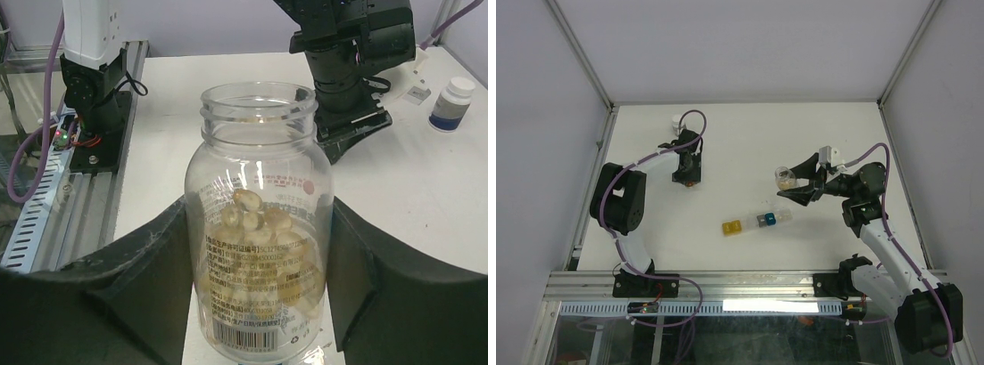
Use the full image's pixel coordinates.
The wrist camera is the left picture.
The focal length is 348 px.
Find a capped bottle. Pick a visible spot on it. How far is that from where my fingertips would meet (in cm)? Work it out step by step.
Where the fingertips would meet: at (261, 200), depth ~ 14.9 cm
Capped bottle: at (449, 104), depth ~ 57.3 cm
Forward = object depth - fingertip depth = 57.3 - 14.9 = 42.4 cm
Right of the fingertips ~ 30.8 cm
Down from the fingertips ~ -10.9 cm
Straight-line distance = sqrt(forward**2 + right**2 + down**2) = sqrt(42.4**2 + 30.8**2 + (-10.9)**2) = 53.5 cm
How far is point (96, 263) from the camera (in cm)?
7.5
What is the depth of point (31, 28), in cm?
74.1
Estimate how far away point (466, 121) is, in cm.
63.1
